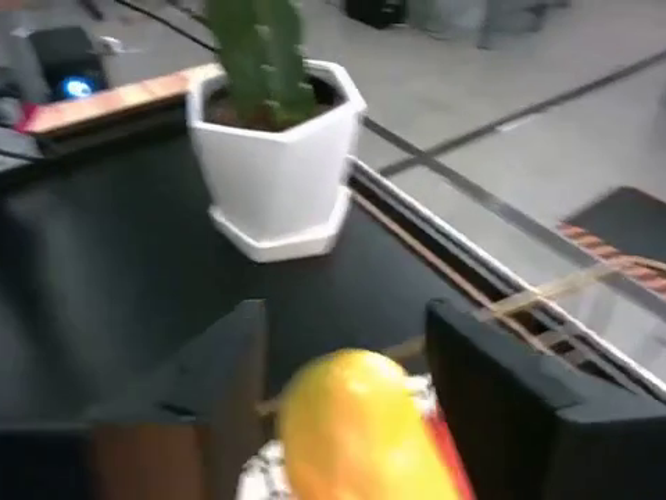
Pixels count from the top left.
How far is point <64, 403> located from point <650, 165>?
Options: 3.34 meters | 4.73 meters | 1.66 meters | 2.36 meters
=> 2.36 meters
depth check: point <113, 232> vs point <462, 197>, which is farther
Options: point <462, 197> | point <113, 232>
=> point <462, 197>
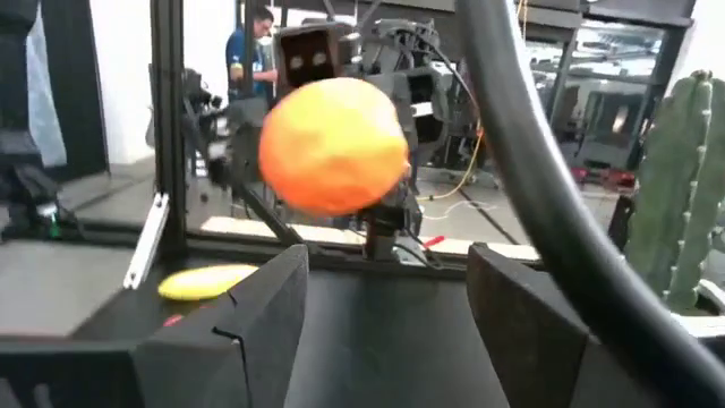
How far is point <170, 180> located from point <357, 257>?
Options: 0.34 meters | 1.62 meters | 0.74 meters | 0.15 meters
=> 0.34 meters
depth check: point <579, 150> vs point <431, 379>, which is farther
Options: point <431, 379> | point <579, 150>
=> point <579, 150>
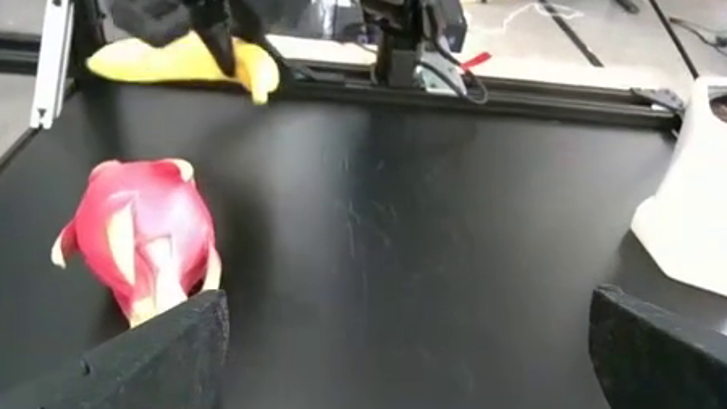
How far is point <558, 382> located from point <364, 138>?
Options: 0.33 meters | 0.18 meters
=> 0.33 meters
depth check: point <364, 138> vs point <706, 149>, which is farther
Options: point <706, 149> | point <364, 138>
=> point <364, 138>
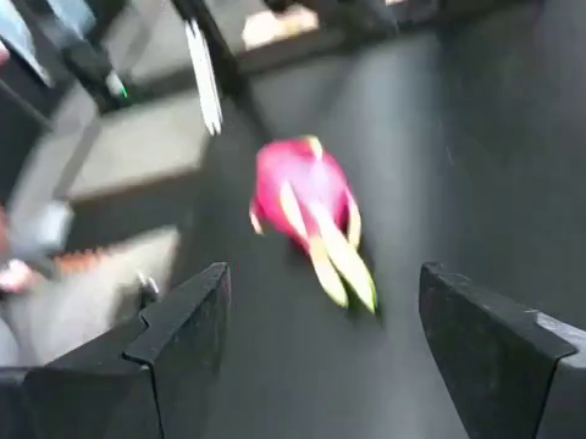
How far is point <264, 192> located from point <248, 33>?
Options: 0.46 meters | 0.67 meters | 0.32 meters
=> 0.46 meters
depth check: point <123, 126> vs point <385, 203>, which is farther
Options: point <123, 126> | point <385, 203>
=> point <123, 126>
